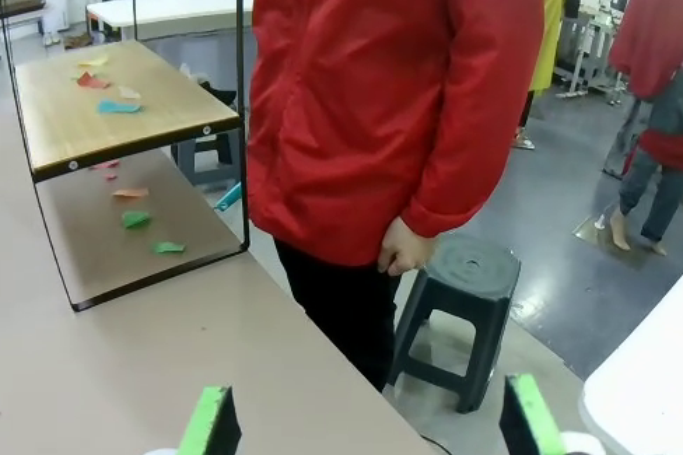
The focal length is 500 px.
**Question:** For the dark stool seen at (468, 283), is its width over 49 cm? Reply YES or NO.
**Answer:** NO.

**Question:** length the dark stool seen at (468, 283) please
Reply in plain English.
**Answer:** It's about 42.6 cm long.

